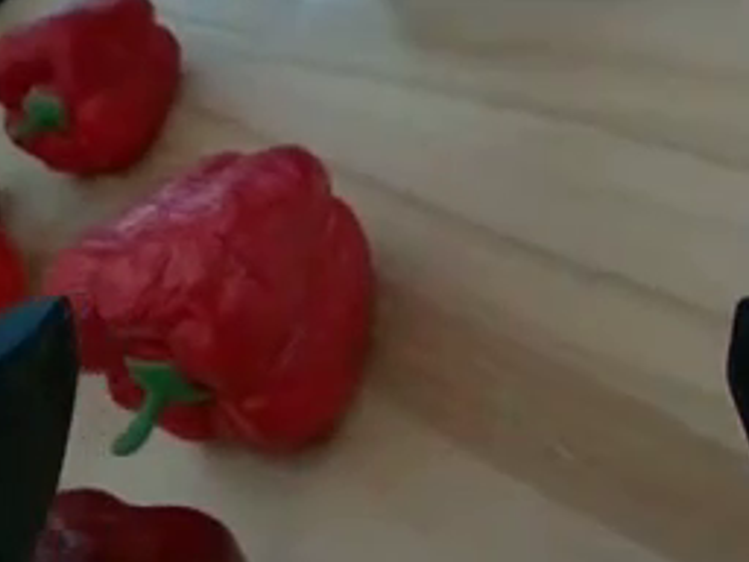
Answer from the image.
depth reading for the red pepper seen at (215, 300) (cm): 20.4
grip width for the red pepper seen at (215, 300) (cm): 7.3
